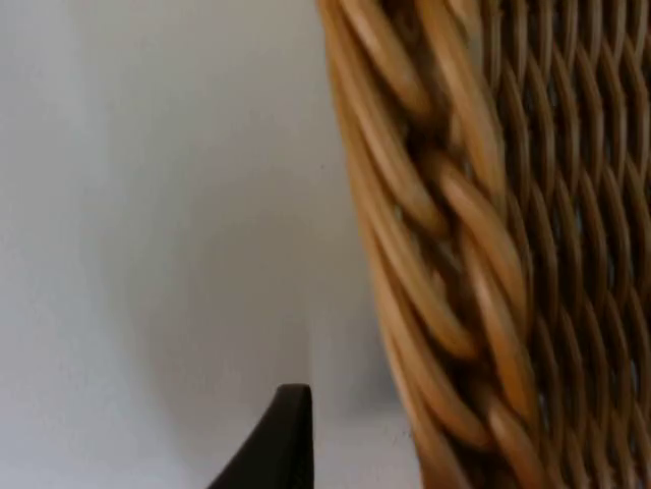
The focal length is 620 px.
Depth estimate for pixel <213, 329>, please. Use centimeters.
12.5 centimeters, roughly.

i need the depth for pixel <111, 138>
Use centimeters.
11.7 centimeters from the camera.

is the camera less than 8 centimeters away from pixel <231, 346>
no

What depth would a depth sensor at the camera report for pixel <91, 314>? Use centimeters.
Approximately 11.8 centimeters.

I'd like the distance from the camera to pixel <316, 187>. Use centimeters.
It's about 12.9 centimeters away.

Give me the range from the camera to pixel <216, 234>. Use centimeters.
Looks like 12.4 centimeters.

